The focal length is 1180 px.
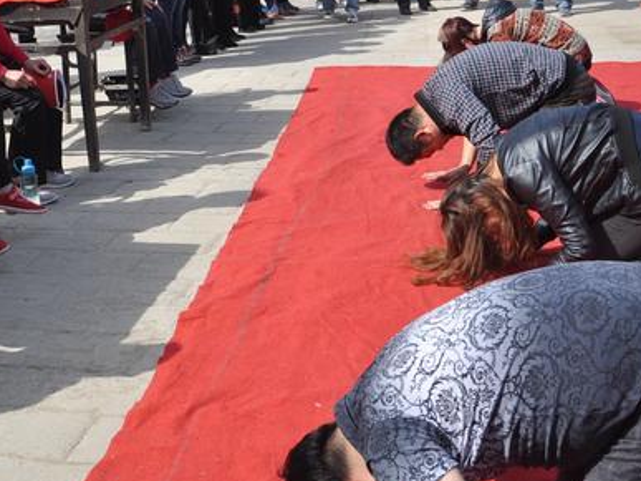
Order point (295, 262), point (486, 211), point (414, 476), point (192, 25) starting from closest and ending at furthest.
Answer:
point (414, 476)
point (486, 211)
point (295, 262)
point (192, 25)

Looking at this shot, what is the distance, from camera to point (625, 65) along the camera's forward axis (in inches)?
353

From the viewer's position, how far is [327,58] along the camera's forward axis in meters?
9.91

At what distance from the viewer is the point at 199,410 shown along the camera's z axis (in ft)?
12.0

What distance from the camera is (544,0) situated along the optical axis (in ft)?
41.7

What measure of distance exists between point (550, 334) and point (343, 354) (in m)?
1.74

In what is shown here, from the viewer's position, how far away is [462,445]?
226 centimetres

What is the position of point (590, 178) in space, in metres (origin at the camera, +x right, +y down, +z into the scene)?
(0.89, -0.21, 4.06)

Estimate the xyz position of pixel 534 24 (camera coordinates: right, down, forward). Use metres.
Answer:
(1.01, -1.03, 5.78)

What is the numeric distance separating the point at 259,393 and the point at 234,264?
1.30m

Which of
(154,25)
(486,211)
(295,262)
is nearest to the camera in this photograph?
(486,211)

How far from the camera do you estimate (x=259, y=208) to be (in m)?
5.78

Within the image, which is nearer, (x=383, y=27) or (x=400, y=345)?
(x=400, y=345)

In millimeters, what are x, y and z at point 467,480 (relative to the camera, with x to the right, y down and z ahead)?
(275, 452, 2304)

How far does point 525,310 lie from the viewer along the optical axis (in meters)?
2.35

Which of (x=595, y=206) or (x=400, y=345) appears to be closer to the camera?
(x=400, y=345)

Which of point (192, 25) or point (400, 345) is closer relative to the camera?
point (400, 345)

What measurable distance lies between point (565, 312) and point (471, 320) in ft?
0.59

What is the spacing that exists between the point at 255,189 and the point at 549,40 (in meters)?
1.61

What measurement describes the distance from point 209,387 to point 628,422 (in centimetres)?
169

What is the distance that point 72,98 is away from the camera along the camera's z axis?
8.82 m

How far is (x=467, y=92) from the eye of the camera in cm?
464

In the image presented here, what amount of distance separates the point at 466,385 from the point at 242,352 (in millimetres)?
1872
